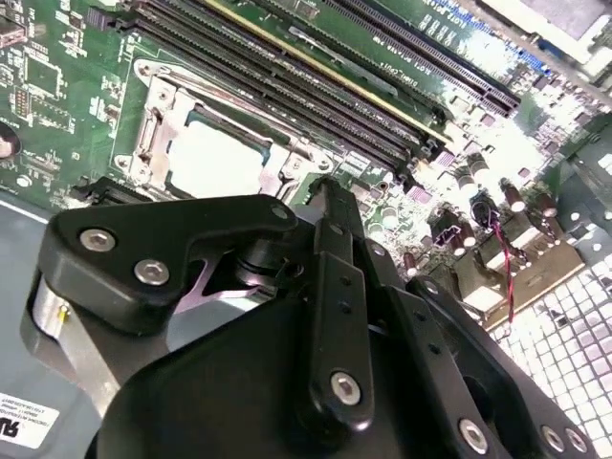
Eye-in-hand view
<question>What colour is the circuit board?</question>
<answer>Green</answer>
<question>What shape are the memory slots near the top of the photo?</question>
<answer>Long, narrow and straight</answer>
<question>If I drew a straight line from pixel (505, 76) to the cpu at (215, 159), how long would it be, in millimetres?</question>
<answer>around 136 mm</answer>
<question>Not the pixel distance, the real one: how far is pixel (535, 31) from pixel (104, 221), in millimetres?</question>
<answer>around 104 mm</answer>
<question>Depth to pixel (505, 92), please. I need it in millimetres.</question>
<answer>around 152 mm</answer>
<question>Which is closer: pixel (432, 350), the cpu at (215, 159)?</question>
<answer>pixel (432, 350)</answer>
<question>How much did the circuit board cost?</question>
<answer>I can't tell what the circuit board cost from a photo.</answer>
